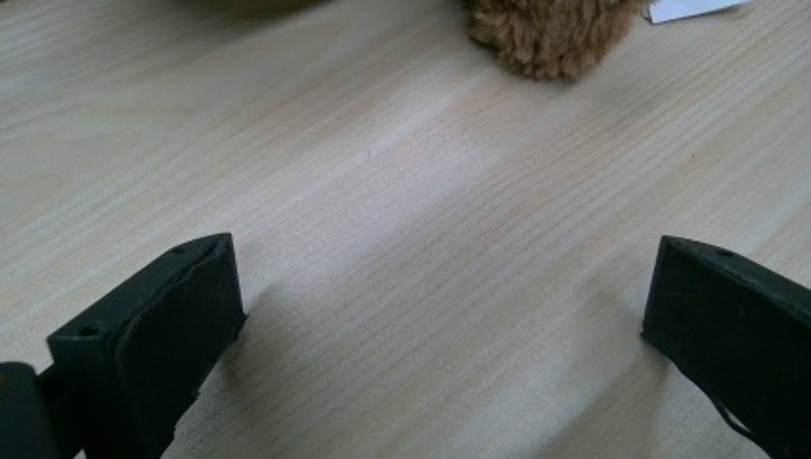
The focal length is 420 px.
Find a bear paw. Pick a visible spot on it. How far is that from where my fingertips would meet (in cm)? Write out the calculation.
Where the fingertips would meet: pixel (440, 257), depth ≈ 11.4 cm
Bear paw: pixel (549, 35), depth ≈ 11.3 cm
Ahead = object depth - fingertip depth = 11.3 - 11.4 = -0.1 cm
Right of the fingertips ≈ 3.0 cm
Down from the fingertips ≈ -6.1 cm
Total distance = sqrt(ahead^2 + right^2 + down^2) = sqrt((-0.1)^2 + 3.0^2 + (-6.1)^2) = 6.8 cm
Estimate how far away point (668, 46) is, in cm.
13.7
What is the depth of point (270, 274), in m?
0.10
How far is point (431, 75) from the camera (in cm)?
13.1
